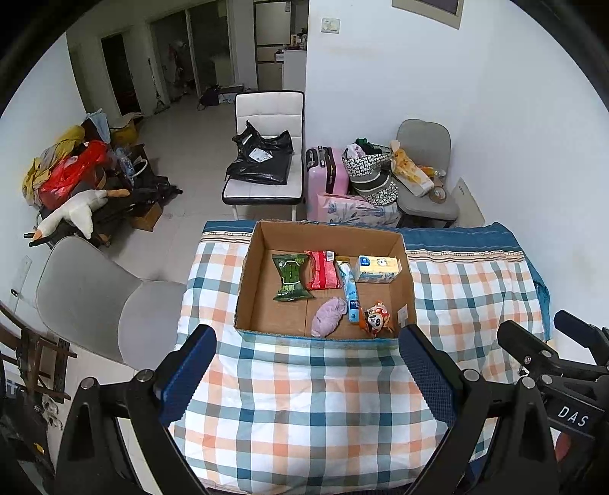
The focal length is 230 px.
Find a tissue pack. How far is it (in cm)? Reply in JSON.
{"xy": [378, 265], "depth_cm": 51.6}
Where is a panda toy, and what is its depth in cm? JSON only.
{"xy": [375, 318], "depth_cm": 45.8}
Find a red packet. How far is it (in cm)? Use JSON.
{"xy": [324, 269], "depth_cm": 54.9}
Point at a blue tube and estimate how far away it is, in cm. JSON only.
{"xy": [350, 291], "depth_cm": 52.4}
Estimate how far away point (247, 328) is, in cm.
47.1
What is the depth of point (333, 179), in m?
1.25
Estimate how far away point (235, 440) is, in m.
0.35
